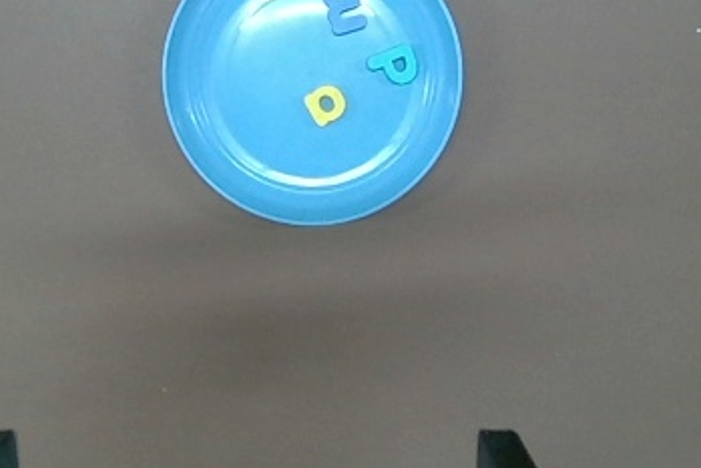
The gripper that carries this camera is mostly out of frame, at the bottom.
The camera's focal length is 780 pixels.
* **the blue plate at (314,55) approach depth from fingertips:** 37.4 centimeters
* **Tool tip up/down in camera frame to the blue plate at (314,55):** up
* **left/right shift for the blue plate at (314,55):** right: 2.0 centimeters
